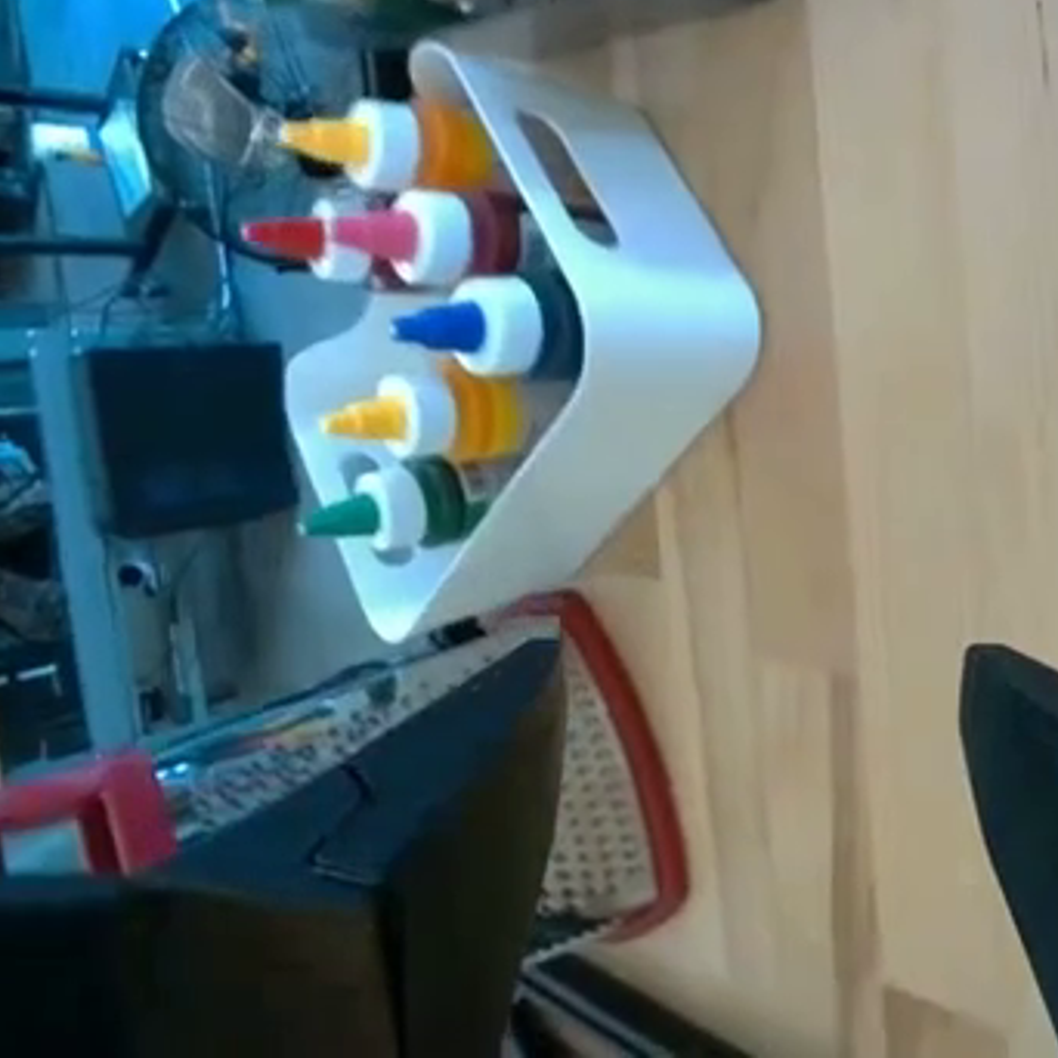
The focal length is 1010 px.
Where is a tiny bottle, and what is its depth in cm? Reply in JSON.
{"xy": [416, 505], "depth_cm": 34.5}
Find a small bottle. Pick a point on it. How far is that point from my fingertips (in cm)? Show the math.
Where the fingertips would meet: pixel (761, 686), depth ~ 11.0 cm
Small bottle: pixel (505, 326), depth ~ 27.8 cm
Forward = object depth - fingertip depth = 27.8 - 11.0 = 16.8 cm
Right of the fingertips ~ -5.5 cm
Down from the fingertips ~ -7.0 cm
Distance = sqrt(forward**2 + right**2 + down**2) = sqrt(16.8**2 + (-5.5)**2 + (-7.0)**2) = 19.0 cm
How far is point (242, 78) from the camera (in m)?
1.614
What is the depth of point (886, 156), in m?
0.292
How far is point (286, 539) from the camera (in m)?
2.843
